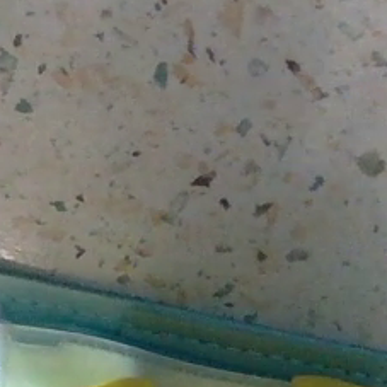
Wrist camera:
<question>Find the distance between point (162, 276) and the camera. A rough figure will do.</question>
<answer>10cm</answer>
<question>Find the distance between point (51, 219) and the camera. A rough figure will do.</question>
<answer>9cm</answer>
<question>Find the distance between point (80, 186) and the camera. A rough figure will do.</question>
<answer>9cm</answer>
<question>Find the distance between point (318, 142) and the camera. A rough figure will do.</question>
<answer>9cm</answer>
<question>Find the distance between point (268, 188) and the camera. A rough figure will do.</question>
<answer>9cm</answer>
